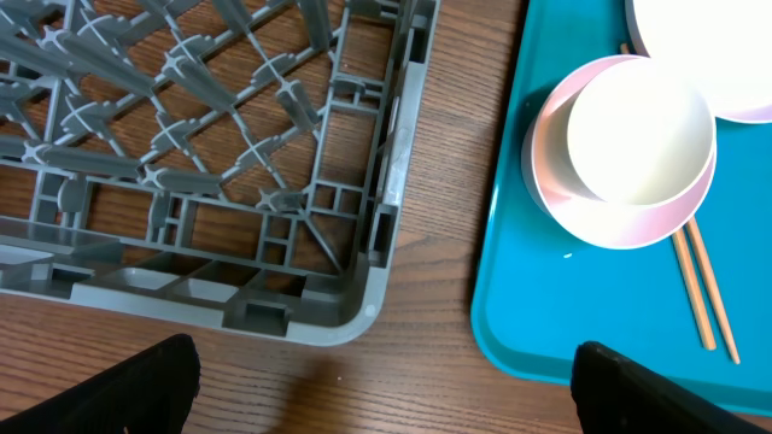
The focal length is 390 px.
Prompt: would 8 inches of forward travel leave the gripper short of the grey dish rack at column 63, row 265
Response: no

Prompt: You're trying to reach the grey dish rack at column 63, row 265. Move left or right?
Response: left

